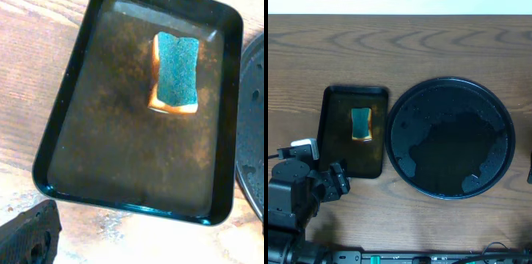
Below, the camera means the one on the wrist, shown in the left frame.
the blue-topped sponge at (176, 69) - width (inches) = 1.9
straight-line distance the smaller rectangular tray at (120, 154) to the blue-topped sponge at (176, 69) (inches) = 4.4
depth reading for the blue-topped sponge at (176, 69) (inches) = 11.5
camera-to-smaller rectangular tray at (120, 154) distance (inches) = 10.8
